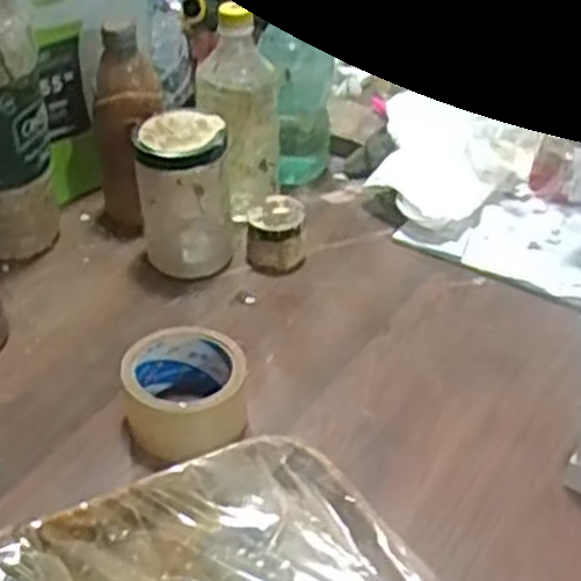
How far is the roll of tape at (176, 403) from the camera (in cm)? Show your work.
Edge pixels: (181, 326), (181, 461)
Real size ≈ 10.6 cm
Size in the image = 461 - 326 = 135 px
Focal length ≈ 920 px
Distance = focal length × real size / size in the image = 920 × 10.6 / 135 = 72.2 cm
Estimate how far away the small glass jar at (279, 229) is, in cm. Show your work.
Edge pixels: (278, 194), (278, 275)
Real size ≈ 7.6 cm
Size in the image = 275 - 194 = 81 px
Distance = focal length × real size / size in the image = 920 × 7.6 / 81 = 86.3 cm
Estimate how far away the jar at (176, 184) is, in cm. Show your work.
Edge pixels: (178, 109), (187, 280)
Real size ≈ 15.8 cm
Size in the image = √((187 - 178)² + (280 - 109)²) = 171 px
Distance = focal length × real size / size in the image = 920 × 15.8 / 171 = 85.0 cm
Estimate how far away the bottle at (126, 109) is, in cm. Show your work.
Edge pixels: (136, 26), (114, 233)
Real size ≈ 19.6 cm
Size in the image = √((136 - 114)² + (233 - 26)²) = 208 px
Distance = focal length × real size / size in the image = 920 × 19.6 / 208 = 86.7 cm
